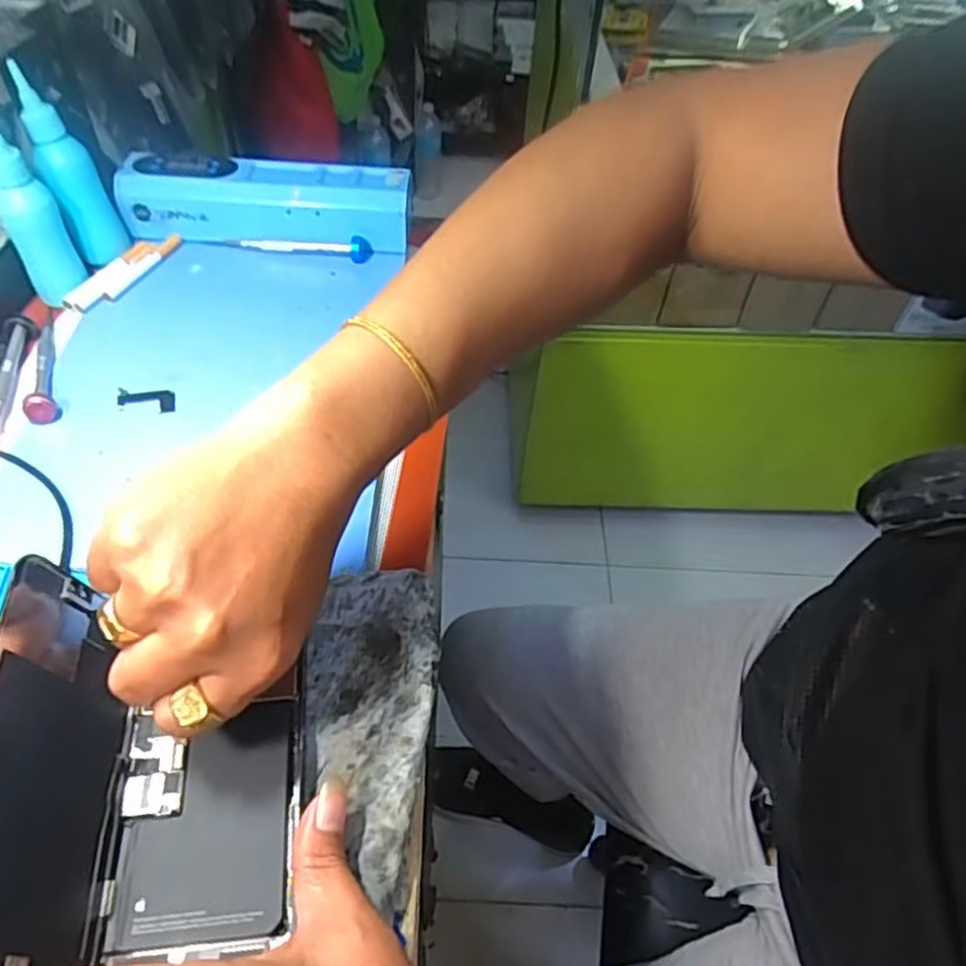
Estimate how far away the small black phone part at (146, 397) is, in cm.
42.7
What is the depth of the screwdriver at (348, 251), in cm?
52.0
